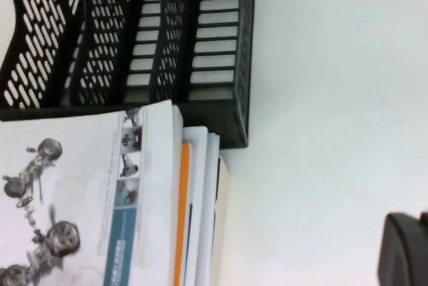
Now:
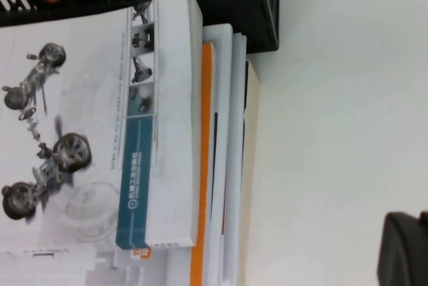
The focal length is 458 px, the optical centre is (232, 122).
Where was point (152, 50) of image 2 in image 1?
[139, 149]
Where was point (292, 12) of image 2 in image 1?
[259, 114]
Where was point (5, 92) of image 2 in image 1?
[5, 181]
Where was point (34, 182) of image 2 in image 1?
[28, 265]
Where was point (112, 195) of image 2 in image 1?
[97, 278]
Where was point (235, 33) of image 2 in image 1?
[210, 133]
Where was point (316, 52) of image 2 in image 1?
[278, 150]
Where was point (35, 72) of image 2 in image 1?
[34, 164]
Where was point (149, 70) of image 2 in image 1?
[136, 166]
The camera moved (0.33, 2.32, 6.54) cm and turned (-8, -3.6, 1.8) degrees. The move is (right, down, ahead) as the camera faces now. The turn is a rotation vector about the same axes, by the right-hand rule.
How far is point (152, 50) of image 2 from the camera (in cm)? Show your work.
Match in image 1: (139, 149)
Lens distortion: small
Corrected for the turn = (139, 149) rotated by (8, 3.6, -1.8) degrees = (168, 87)
Parallax in y = 87 - 50 = 37 px
Pixels from centre = 87 - 122 = -35 px
Depth = (focal length * move down - pixels from centre * move ahead) / parallax = (458 * 2.32 - (-35) * 6.54) / 37 = (1062.56 - (-228.9)) / 37 = 1291.46 / 37 = 34.9 cm
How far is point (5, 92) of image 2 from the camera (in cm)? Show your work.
Match in image 1: (5, 181)
Lens distortion: small
Corrected for the turn = (5, 181) rotated by (8, 3.6, -1.8) degrees = (43, 122)
Parallax in x = 43 - 5 = 38 px
Pixels from centre = 43 - 232 = -189 px
Depth = (focal length * move right - pixels from centre * move ahead) / parallax = (458 * 0.33 - (-189) * 6.54) / 38 = (151.14 - (-1236.06)) / 38 = 1387.2 / 38 = 36.5 cm
